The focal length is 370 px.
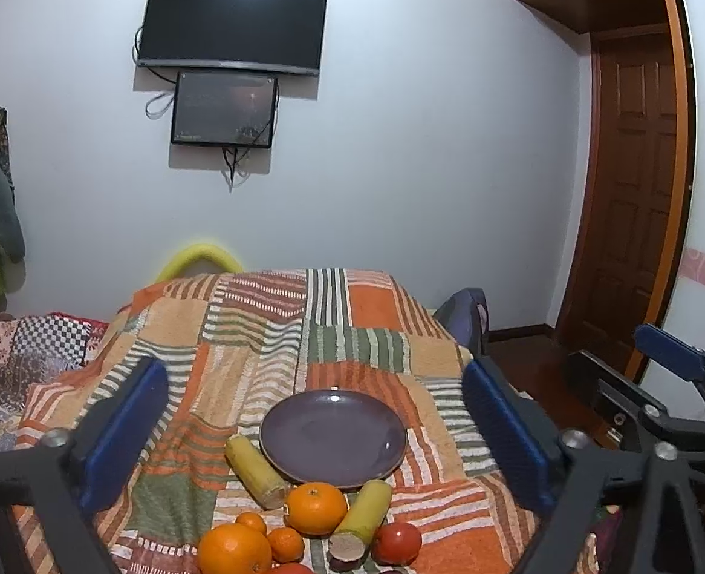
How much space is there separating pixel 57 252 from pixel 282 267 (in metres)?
1.022

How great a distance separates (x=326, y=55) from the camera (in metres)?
1.328

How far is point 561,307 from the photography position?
2.184m

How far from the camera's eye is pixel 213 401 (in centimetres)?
50.7

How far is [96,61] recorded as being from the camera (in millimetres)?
1020

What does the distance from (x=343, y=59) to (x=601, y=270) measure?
6.045 feet

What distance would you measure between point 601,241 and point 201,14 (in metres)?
2.362

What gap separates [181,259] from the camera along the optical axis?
139.9cm

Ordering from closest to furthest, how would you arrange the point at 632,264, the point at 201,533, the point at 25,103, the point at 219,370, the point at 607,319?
the point at 201,533, the point at 219,370, the point at 25,103, the point at 632,264, the point at 607,319

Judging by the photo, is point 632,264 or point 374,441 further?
point 632,264

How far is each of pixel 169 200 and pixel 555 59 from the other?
223.9 cm

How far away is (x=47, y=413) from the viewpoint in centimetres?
32.9

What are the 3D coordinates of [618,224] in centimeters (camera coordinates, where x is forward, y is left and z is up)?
(173.7, -156.2, 31.5)

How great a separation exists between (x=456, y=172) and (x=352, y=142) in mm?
549

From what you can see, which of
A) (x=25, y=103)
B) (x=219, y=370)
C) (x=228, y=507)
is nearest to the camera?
(x=228, y=507)

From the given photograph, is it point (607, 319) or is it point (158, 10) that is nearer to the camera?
point (158, 10)

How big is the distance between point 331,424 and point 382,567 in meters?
0.240

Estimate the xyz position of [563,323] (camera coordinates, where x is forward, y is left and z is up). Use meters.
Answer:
(2.171, -1.394, -0.260)

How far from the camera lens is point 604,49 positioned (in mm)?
1546

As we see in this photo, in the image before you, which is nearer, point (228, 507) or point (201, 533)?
point (201, 533)

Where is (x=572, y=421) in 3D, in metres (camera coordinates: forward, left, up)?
(1.485, -1.070, -0.660)

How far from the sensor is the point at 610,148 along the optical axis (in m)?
1.710

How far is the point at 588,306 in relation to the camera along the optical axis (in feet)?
6.508
